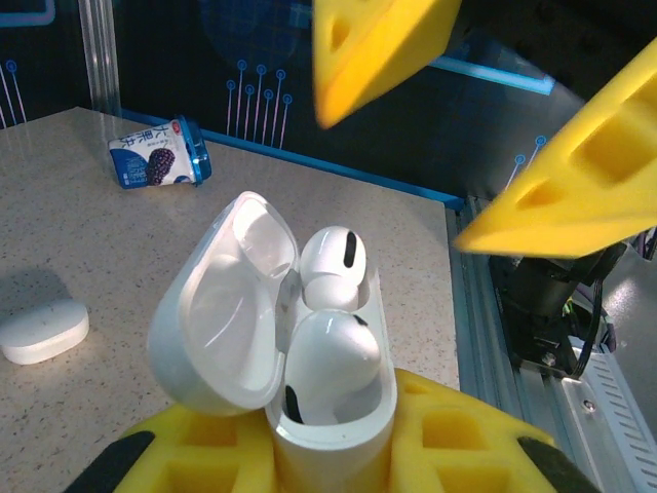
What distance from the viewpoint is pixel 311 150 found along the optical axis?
0.767m

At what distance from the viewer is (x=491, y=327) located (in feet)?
1.453

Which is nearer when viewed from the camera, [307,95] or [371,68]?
[371,68]

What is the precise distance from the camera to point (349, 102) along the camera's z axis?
0.099m

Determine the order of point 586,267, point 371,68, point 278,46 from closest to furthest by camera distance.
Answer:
point 371,68 < point 586,267 < point 278,46

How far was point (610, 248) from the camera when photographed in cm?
36.9

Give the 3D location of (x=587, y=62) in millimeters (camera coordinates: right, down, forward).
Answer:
(78, -55, 119)

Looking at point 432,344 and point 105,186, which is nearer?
point 432,344

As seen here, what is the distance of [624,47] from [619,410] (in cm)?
38.7

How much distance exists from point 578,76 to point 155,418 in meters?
0.147

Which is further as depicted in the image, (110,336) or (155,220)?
(155,220)

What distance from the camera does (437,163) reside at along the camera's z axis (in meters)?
0.728

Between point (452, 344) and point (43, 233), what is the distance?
44.9 centimetres

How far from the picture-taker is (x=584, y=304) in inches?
20.15

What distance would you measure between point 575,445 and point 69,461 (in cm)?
38.1

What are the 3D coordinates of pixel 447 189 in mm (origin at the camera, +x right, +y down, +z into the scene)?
(222, -106, 748)

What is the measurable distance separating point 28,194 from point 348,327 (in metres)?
0.564

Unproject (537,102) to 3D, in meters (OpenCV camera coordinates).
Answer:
(0.339, -0.233, 0.643)

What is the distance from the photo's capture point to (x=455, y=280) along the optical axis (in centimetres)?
52.4

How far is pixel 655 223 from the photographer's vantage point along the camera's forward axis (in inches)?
2.83

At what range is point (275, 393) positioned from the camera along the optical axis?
6.1 cm

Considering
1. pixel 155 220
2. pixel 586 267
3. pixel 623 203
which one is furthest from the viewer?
pixel 155 220

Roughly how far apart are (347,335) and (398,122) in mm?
696
